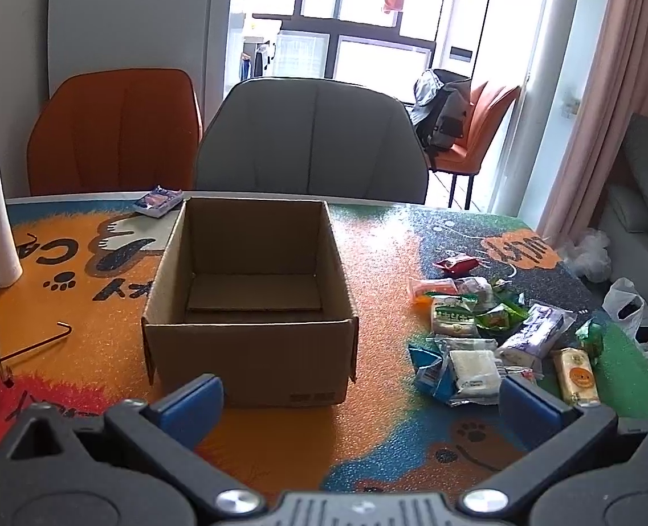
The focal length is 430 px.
Can you tell if the spot at pixel (48,425) is closer to the camera than the spot at pixel (245,375)?
[A] Yes [B] No

[A]

does the spot at pixel (554,90) sit closer to the lens than the spot at pixel (362,40) does
[A] No [B] Yes

[B]

Tell me the distance from the viewpoint to the spot at pixel (492,146).
[A] 4.82 m [B] 2.20 m

[B]

